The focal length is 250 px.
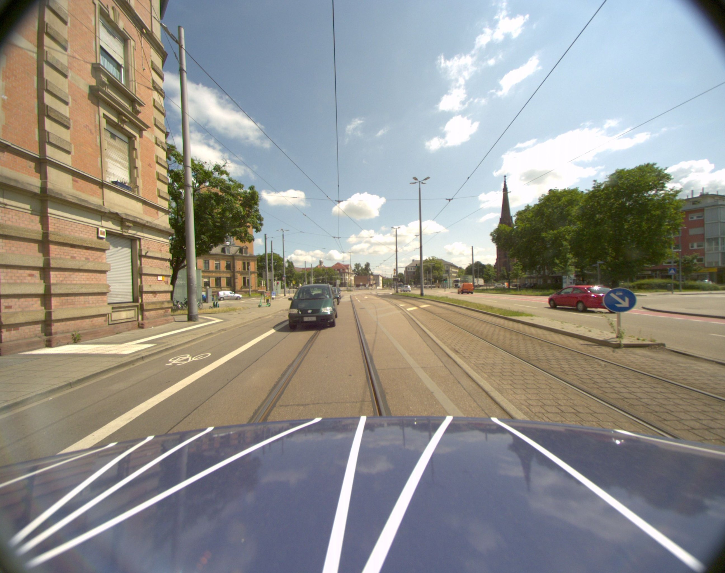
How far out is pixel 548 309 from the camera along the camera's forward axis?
15.5 meters

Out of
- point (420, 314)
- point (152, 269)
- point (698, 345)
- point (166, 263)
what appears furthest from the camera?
point (420, 314)

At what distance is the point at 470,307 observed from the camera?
15.8m

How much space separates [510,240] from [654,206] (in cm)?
2701

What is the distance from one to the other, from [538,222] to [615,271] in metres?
22.7

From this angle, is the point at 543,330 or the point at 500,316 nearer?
the point at 543,330

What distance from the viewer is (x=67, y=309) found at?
274 inches

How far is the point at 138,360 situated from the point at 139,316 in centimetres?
451

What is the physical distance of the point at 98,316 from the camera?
776 cm

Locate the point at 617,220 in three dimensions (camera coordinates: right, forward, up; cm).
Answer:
(3764, 3782, 1022)

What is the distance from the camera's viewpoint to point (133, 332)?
361 inches

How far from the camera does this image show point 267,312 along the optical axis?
58.2 ft

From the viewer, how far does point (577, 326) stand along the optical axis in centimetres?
807

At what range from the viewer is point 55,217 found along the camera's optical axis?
6739 mm

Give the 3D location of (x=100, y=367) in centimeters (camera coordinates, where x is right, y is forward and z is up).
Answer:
(-571, 551, -169)

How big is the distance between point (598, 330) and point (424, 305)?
11.4 meters

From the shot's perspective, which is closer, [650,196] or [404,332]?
[404,332]

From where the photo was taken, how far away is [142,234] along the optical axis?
9597 millimetres

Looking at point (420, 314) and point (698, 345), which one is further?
point (420, 314)

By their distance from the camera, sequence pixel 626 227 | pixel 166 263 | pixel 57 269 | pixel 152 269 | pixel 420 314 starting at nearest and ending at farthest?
pixel 57 269, pixel 152 269, pixel 166 263, pixel 420 314, pixel 626 227

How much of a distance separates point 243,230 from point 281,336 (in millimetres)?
13141

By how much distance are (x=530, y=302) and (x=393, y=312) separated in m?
12.9

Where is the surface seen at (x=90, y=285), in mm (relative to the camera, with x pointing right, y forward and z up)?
(-8171, 7603, 121)
